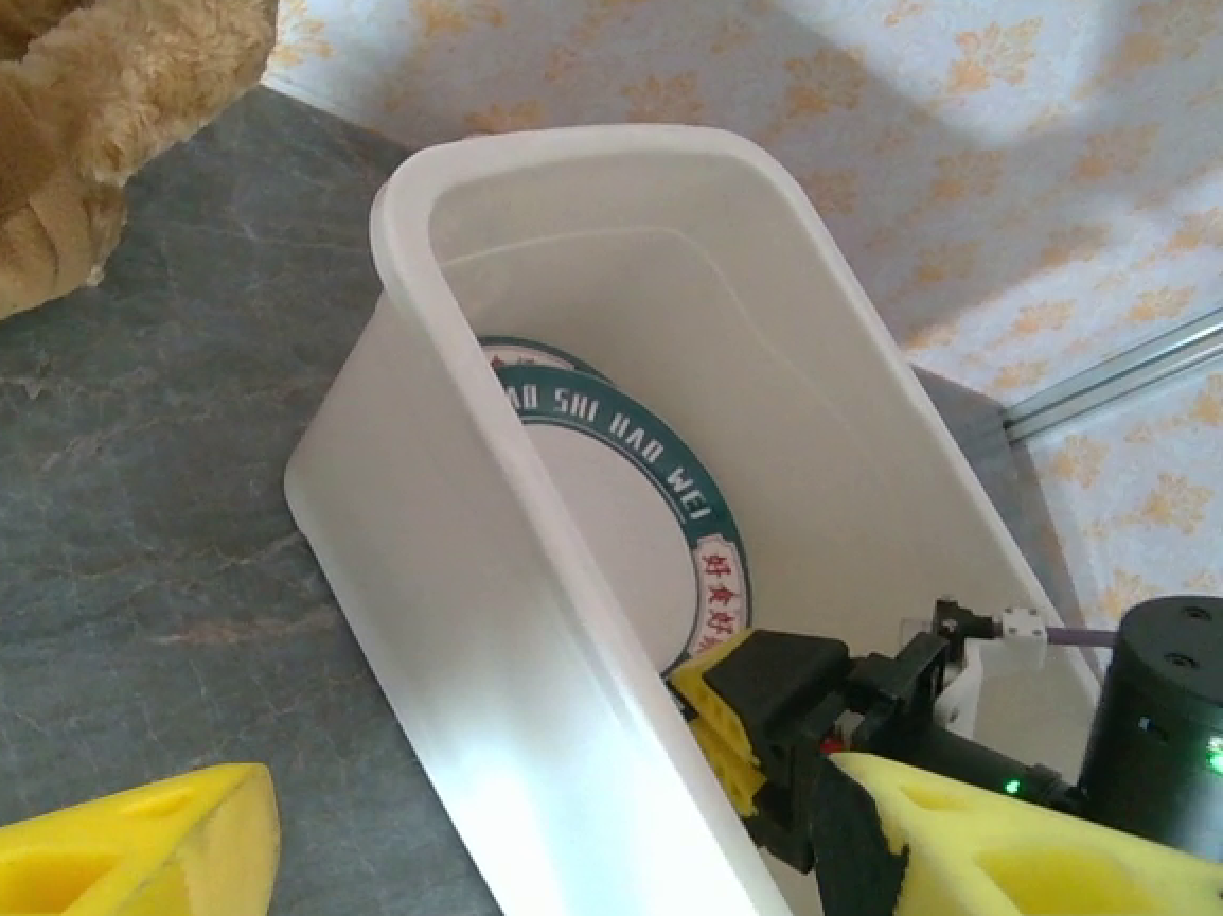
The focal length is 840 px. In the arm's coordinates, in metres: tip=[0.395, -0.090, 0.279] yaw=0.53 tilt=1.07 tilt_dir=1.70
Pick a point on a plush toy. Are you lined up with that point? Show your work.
Plush toy: at (20, 96)
Where the gripper would land if it went straight down: (113, 890)
Error right in the image ≈ -0.097 m
Error up in the image ≈ 0.232 m
Image right, in the arm's axes = (cos(yaw), sin(yaw)) = (cos(0.53), sin(0.53)) = (0.863, 0.506)
Image up, in the arm's axes = (-sin(yaw), cos(yaw)) = (-0.506, 0.863)
Move = error right × image right + error up × image up = -0.097 × (0.863, 0.506) + 0.232 × (-0.506, 0.863) = (-0.201, 0.151) m
Goal = tip + move = (0.395, -0.090) + (-0.201, 0.151) = (0.194, 0.061) m
Length of the move = √((-0.201)² + 0.151²) = 0.251 m
Lined up (within 0.02 m)? 0.251 ≥ 0.02, so no
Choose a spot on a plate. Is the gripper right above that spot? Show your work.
Plate: at (651, 512)
Where the gripper would land if it went straight down: (113, 890)
Error right in the image ≈ 0.209 m
Error up in the image ≈ 0.180 m
Image right, in the arm's axes = (cos(yaw), sin(yaw)) = (cos(0.53), sin(0.53)) = (0.863, 0.506)
Image up, in the arm's axes = (-sin(yaw), cos(yaw)) = (-0.506, 0.863)
Move = error right × image right + error up × image up = 0.209 × (0.863, 0.506) + 0.180 × (-0.506, 0.863) = (0.089, 0.261) m
Goal = tip + move = (0.395, -0.090) + (0.089, 0.261) = (0.484, 0.171) m
Length of the move = √(0.089² + 0.261²) = 0.276 m
Lined up (within 0.02 m)? 0.276 ≥ 0.02, so no
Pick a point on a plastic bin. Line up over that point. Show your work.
Plastic bin: at (656, 251)
Where the gripper would land if it went straight down: (113, 890)
Error right in the image ≈ 0.155 m
Error up in the image ≈ 0.271 m
Image right, in the arm's axes = (cos(yaw), sin(yaw)) = (cos(0.53), sin(0.53)) = (0.863, 0.506)
Image up, in the arm's axes = (-sin(yaw), cos(yaw)) = (-0.506, 0.863)
Move = error right × image right + error up × image up = 0.155 × (0.863, 0.506) + 0.271 × (-0.506, 0.863) = (-0.003, 0.312) m
Goal = tip + move = (0.395, -0.090) + (-0.003, 0.312) = (0.392, 0.222) m
Length of the move = √((-0.003)² + 0.312²) = 0.312 m
Lined up before the move (within 0.02 m)? 0.312 ≥ 0.02, so no
